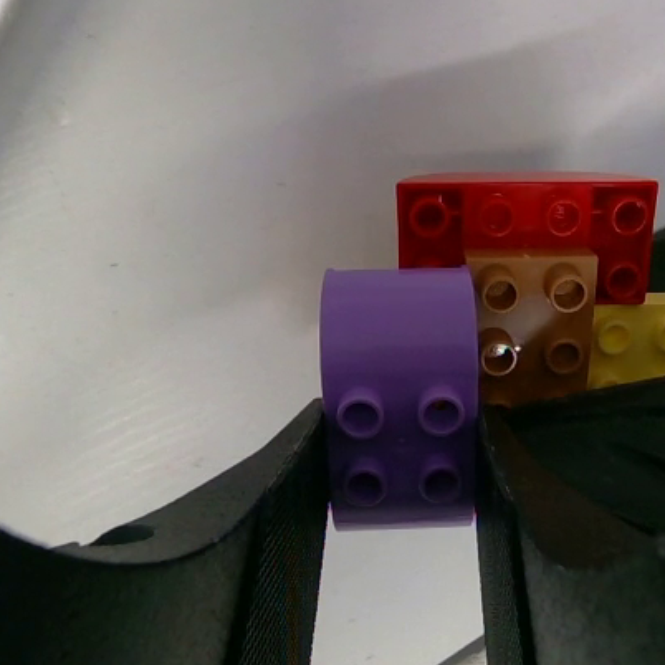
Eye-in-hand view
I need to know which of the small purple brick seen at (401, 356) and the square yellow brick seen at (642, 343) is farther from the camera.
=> square yellow brick
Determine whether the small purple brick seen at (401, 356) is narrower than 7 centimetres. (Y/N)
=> Y
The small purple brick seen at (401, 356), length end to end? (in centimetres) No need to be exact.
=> 5
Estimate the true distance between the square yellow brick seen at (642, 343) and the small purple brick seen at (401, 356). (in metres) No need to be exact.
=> 0.07
